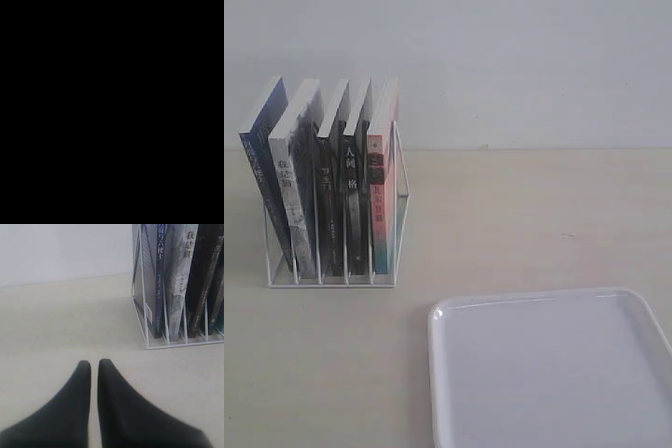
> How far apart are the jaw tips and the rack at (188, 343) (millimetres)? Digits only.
320
